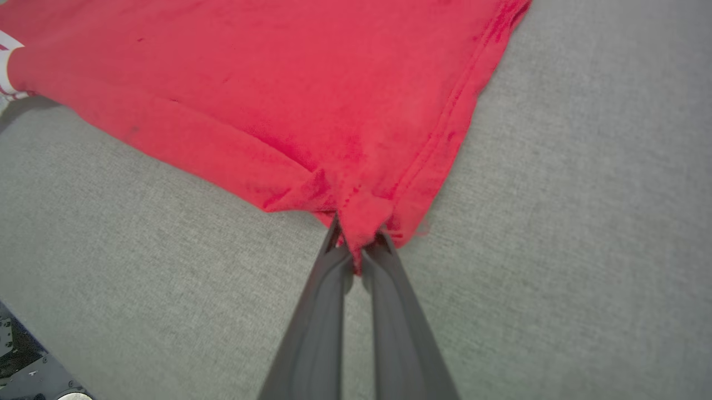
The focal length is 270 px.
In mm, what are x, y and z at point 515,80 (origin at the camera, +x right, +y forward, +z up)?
(101, 169, 72)

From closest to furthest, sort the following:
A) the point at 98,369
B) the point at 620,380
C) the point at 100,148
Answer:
the point at 620,380 < the point at 98,369 < the point at 100,148

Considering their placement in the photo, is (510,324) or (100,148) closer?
(510,324)

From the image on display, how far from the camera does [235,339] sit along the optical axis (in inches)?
5.40

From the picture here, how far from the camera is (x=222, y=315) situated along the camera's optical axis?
0.462 feet

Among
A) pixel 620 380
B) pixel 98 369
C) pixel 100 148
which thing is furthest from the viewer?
pixel 100 148

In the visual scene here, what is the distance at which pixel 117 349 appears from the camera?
147 mm

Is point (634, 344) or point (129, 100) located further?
point (129, 100)

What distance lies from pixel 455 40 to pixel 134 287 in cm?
24.7

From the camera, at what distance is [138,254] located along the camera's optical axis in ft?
0.512

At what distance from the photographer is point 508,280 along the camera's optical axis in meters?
0.131

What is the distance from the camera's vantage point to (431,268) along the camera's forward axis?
13.6 centimetres

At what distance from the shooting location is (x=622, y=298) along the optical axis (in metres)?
0.124

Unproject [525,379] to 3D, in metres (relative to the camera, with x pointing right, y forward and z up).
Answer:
(0.078, 0.119, -0.083)

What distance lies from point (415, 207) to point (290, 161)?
0.242 ft

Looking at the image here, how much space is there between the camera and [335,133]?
0.162 meters

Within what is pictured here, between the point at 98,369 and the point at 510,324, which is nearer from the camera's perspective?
the point at 510,324

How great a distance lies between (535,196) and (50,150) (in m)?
0.321

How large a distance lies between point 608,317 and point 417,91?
0.151 m

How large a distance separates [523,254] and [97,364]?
9.53 inches

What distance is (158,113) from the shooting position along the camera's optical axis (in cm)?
17.7

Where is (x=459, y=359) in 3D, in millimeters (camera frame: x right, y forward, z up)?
(49, 124, -76)

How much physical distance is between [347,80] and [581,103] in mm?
144
